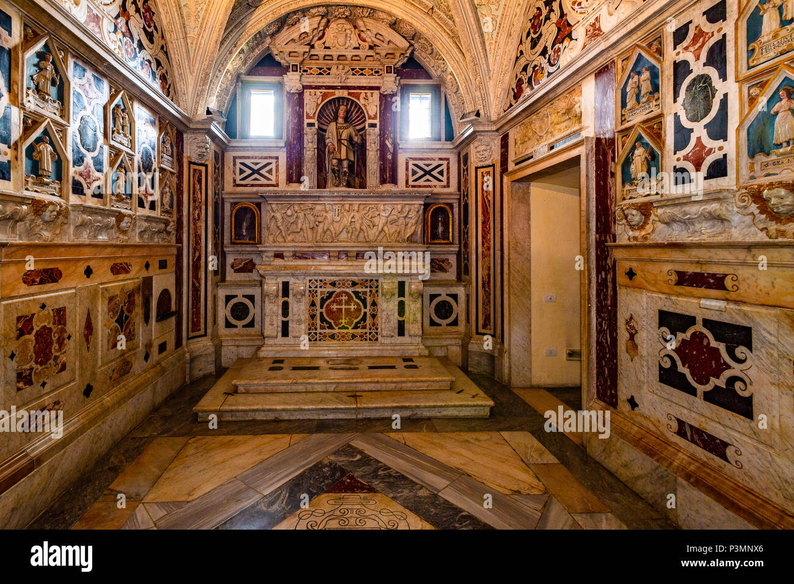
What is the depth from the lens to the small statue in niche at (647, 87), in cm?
327.9
